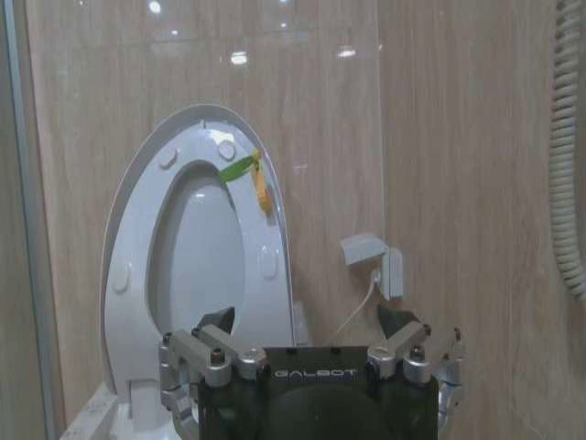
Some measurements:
Looking at this photo, what's the depth of the surface at (134, 241)?
=> 59.4 centimeters
Looking at this photo, what's the depth of the lid @ (197, 247)?
=> 64.4 centimeters
Looking at this photo, what's the depth of the surface at (417, 128)?
=> 65.0 centimeters
Looking at this photo, what's the depth of the surface at (48, 391)?
=> 89.4 centimeters
Looking at this photo, what's the depth of the surface at (434, 86)?
=> 56.5 centimeters
Looking at this photo, what's the depth of the surface at (200, 247)?
=> 64.4 centimeters
What is the distance between the lid @ (197, 247) and the surface at (48, 391), measured point to point?
=> 68.6 centimeters
